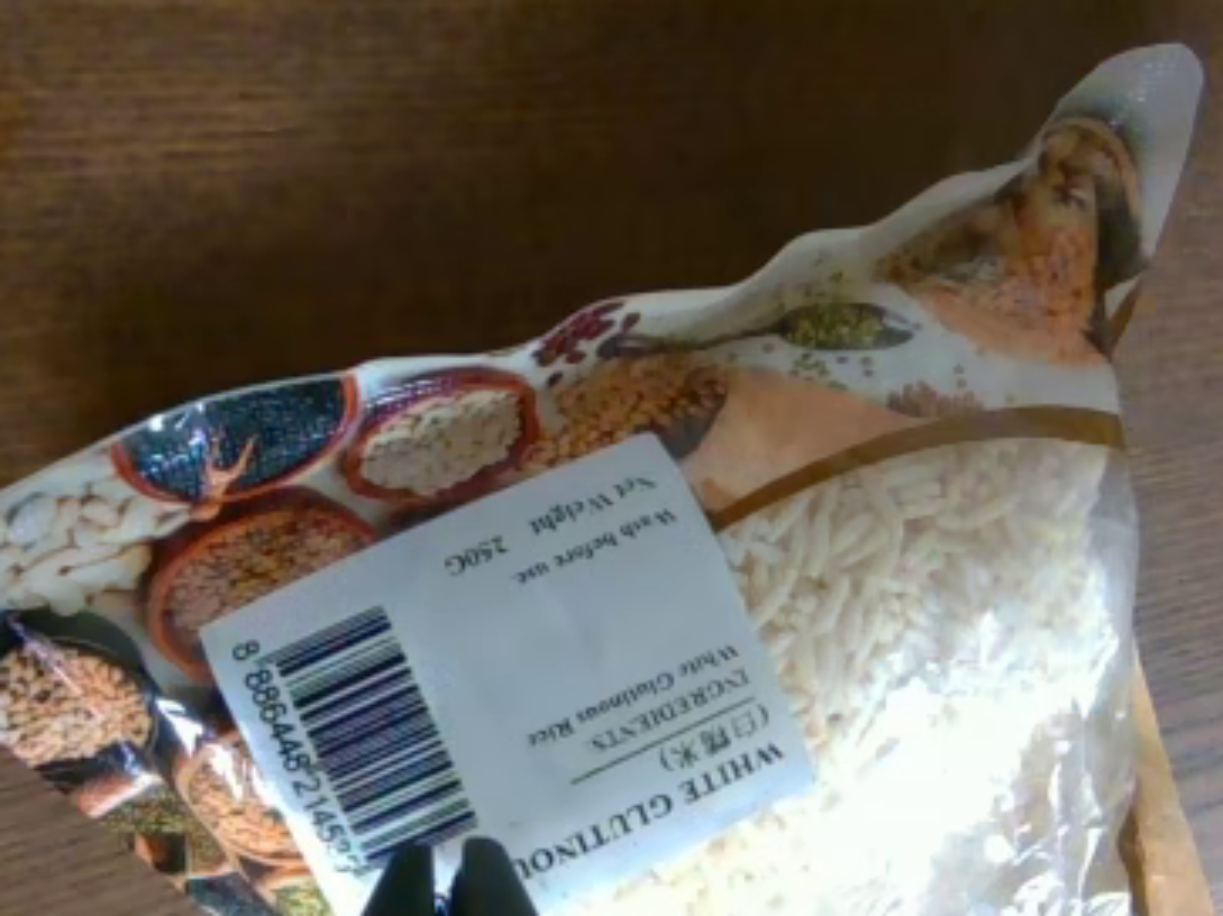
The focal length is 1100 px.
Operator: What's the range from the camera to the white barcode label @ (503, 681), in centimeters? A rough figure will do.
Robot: 11cm or so.
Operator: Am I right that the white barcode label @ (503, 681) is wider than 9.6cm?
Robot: no
